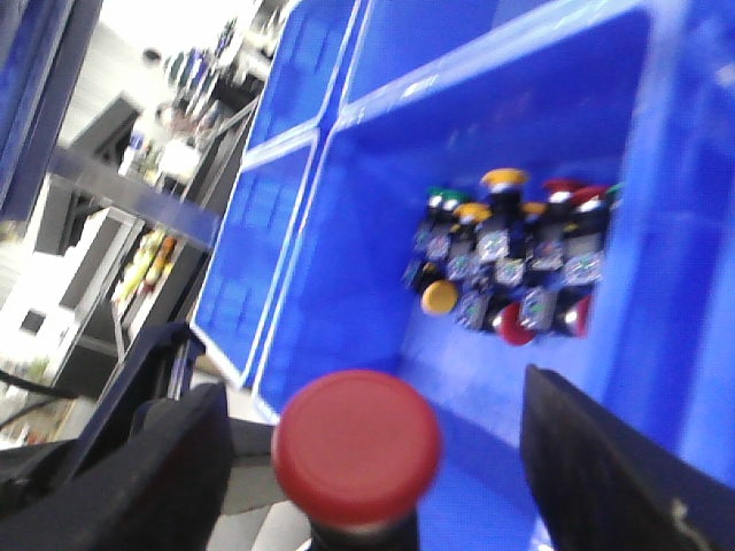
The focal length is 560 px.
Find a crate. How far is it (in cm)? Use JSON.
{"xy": [241, 286], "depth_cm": 101.5}
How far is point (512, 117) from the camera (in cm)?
44.4
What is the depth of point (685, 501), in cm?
6.9
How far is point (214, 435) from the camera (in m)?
0.104
